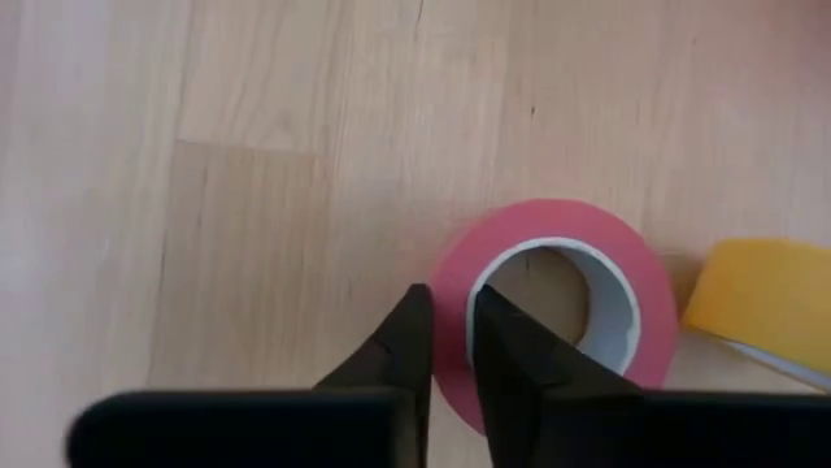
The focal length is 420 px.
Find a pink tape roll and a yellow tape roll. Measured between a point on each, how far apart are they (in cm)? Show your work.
Pink tape roll: at (627, 342), depth ≈ 10.4 cm
Yellow tape roll: at (760, 303), depth ≈ 8.9 cm
Gap in the image plane ≈ 2.4 cm
Depth gap = 10.4 - 8.9 = 1.5 cm
Distance = sqrt(gap in the image plane^2 + depth gap^2) = sqrt(2.4^2 + 1.5^2) = 2.8 cm
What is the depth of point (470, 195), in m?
0.119
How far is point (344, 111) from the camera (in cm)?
11.8
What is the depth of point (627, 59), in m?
0.122
